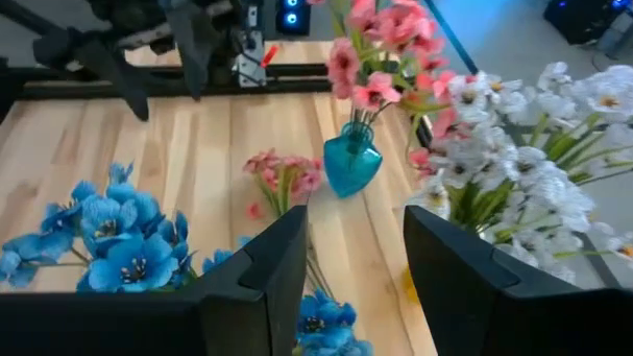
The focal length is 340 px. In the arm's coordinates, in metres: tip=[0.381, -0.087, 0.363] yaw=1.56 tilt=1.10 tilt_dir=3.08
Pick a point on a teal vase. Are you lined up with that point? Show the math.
Teal vase: at (352, 158)
Spot straight below the gripper: (334, 315)
Offset right in the image: about 0.045 m
Offset up in the image: about 0.274 m
Image right, in the arm's axes = (cos(yaw), sin(yaw)) = (cos(1.56), sin(1.56)) = (0.011, 1.000)
Image up, in the arm's axes = (-sin(yaw), cos(yaw)) = (-1.000, 0.011)
Move = offset right * image right + offset up * image up = 0.045 * (0.011, 1.000) + 0.274 * (-1.000, 0.011) = (-0.274, 0.048) m
Target = tip + move = (0.381, -0.087) + (-0.274, 0.048) = (0.107, -0.039) m
Length of the move = sqrt((-0.274)^2 + 0.048^2) = 0.278 m
Lined up (within 0.02 m)? 0.278 >= 0.02, so no
